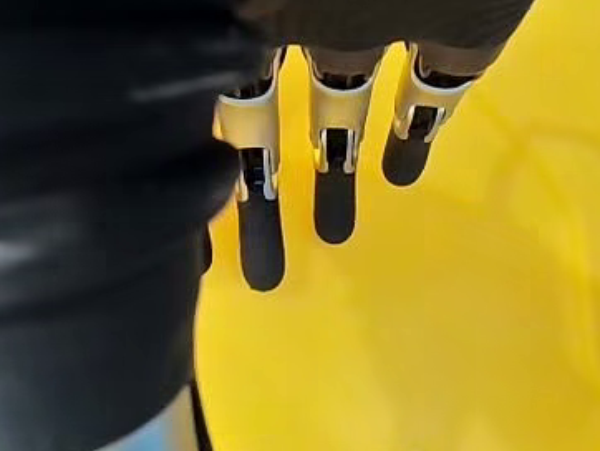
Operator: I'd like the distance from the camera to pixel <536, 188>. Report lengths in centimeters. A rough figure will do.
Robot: Around 21 cm.
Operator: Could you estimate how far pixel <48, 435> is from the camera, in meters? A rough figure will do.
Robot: 0.06 m or so.
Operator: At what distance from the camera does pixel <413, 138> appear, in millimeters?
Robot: Maybe 141 mm.
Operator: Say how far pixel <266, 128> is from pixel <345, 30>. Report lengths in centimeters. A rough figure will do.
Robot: approx 5 cm
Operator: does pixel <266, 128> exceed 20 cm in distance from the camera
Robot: no
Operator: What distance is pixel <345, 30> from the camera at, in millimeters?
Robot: It's roughly 75 mm from the lens.
